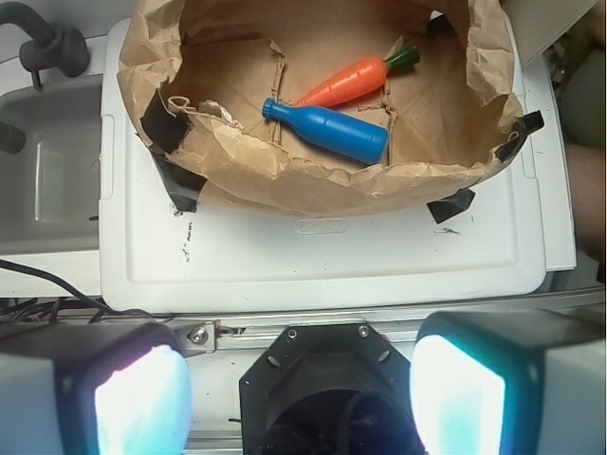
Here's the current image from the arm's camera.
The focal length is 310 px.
Point to a blue bottle. Answer: (327, 129)
What's the range from the camera to the spot at pixel (527, 31)? Measure in m. Answer: 0.255
how far away is the spot at pixel (228, 435) from the camera in this shot
Measure in m. Answer: 0.279
State how much farther from the camera the spot at pixel (351, 83) is than the paper bag at (285, 172). Measure in m. Answer: 0.116
